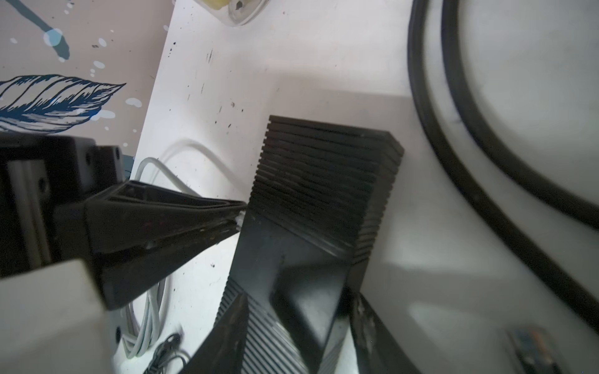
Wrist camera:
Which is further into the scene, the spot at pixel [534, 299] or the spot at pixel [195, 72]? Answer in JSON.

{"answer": "spot at pixel [195, 72]"}

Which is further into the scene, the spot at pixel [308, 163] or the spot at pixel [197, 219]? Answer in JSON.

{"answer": "spot at pixel [197, 219]"}

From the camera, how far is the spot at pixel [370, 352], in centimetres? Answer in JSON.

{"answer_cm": 6.9}

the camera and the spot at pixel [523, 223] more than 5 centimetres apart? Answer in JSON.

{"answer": true}

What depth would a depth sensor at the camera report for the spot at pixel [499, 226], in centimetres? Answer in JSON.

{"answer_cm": 7.3}

